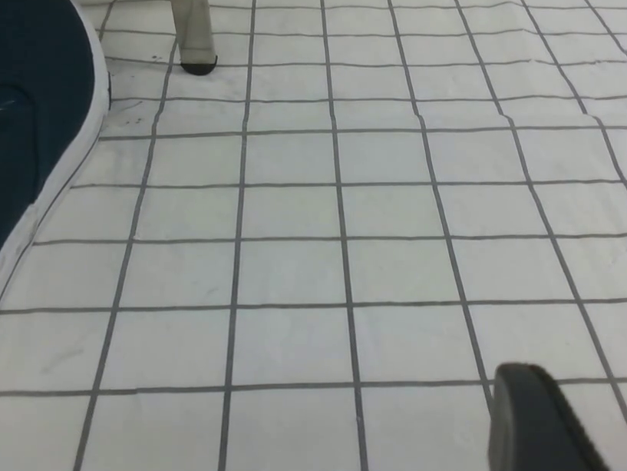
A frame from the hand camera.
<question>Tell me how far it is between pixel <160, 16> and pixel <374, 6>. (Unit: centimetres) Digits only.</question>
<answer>16.7</answer>
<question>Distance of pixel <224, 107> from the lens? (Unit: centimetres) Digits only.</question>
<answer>44.8</answer>
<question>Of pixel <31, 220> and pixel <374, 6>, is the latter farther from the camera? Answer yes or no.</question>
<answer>Yes</answer>
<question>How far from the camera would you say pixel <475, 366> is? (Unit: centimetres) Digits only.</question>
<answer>29.2</answer>
